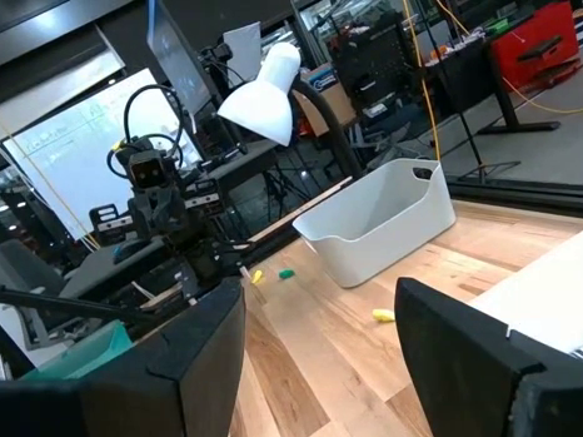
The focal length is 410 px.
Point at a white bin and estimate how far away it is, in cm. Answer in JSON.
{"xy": [414, 207], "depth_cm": 50.1}
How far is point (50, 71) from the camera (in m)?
3.180
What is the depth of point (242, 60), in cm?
292.1
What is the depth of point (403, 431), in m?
0.293
